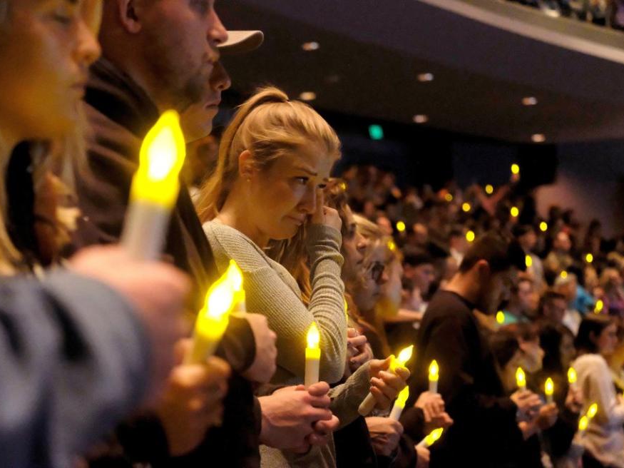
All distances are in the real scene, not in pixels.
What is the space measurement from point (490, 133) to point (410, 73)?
14.9 ft

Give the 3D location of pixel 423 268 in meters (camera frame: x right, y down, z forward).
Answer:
(0.65, 0.20, 5.78)

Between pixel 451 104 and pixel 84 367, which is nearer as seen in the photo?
pixel 84 367

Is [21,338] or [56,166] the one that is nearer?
[21,338]

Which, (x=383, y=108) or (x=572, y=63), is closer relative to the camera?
(x=572, y=63)

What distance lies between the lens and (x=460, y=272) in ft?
12.4

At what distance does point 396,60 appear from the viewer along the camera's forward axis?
9319 millimetres

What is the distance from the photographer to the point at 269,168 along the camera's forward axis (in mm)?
1909

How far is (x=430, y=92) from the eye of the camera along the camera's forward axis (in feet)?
36.4

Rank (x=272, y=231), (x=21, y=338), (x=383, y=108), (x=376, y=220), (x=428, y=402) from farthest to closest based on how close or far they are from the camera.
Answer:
(x=383, y=108) → (x=376, y=220) → (x=428, y=402) → (x=272, y=231) → (x=21, y=338)

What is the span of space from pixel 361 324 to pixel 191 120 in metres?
1.59

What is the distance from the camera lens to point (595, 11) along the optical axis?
411 inches

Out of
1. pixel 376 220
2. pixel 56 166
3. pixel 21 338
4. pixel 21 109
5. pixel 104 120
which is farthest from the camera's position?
pixel 376 220

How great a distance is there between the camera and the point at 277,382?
1.82 meters

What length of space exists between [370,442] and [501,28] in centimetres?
732

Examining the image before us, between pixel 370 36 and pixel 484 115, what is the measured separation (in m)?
4.79

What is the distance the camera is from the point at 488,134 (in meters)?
14.3

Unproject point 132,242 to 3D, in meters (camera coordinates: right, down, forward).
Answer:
(-0.10, 0.00, 0.56)

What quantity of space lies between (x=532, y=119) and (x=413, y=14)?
534 cm

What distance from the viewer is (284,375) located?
72.0 inches

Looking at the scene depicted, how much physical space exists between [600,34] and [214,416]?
10.2m

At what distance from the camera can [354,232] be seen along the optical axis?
267 cm

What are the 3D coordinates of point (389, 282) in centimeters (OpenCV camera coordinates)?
(28, 17, 355)
